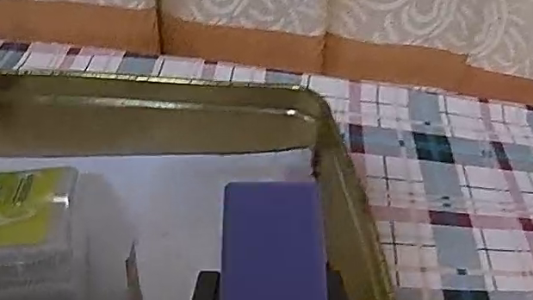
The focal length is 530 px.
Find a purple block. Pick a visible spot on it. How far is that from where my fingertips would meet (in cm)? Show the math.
Where the fingertips would meet: at (268, 297), depth ≈ 12.9 cm
Purple block: at (272, 282), depth ≈ 9.4 cm
Ahead = object depth - fingertip depth = 9.4 - 12.9 = -3.5 cm
Right of the fingertips ≈ 0.0 cm
Down from the fingertips ≈ -1.3 cm
Straight-line distance = sqrt(ahead^2 + right^2 + down^2) = sqrt((-3.5)^2 + 0.0^2 + (-1.3)^2) = 3.7 cm
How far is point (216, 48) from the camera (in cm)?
30.8
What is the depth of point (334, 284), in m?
0.109
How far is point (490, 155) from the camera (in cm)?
27.4
